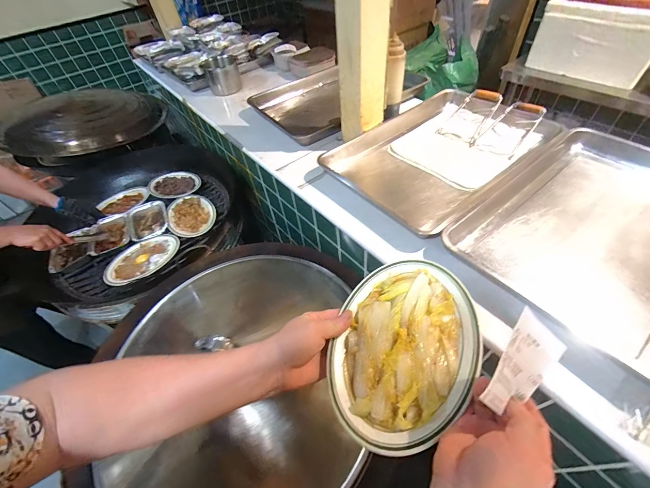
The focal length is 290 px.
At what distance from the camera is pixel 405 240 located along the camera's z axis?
63.3 centimetres

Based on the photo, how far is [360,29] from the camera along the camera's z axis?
0.67 metres

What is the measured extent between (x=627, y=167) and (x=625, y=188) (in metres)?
0.08

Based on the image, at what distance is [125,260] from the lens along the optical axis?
1033 millimetres

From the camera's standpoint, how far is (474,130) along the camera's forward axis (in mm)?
878

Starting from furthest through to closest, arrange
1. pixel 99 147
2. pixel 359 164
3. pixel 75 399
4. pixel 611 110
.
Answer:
1. pixel 611 110
2. pixel 99 147
3. pixel 359 164
4. pixel 75 399

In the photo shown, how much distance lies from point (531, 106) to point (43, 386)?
1.18m

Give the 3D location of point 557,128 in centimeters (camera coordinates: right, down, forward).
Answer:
(64.2, -31.7, 80.3)

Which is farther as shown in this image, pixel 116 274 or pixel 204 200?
pixel 204 200

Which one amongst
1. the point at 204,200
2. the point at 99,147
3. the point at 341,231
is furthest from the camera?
the point at 99,147

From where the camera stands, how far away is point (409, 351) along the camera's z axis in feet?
1.17

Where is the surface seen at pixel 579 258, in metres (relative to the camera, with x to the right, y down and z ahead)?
(0.505, 0.029, 0.577)

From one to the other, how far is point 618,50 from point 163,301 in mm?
1937

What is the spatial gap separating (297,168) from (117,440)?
0.73 meters

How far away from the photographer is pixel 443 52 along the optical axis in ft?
6.74

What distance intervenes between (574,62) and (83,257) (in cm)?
221.6

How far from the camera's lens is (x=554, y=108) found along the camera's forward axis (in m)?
1.67

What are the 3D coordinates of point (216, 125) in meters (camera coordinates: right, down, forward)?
(-0.429, -0.463, 1.143)

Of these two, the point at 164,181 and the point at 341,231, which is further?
the point at 164,181

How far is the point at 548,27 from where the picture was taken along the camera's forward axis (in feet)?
4.30

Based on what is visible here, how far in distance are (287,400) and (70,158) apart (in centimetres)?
142.8

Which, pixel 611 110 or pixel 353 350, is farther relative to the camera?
pixel 611 110

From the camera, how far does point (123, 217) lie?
118.2 centimetres
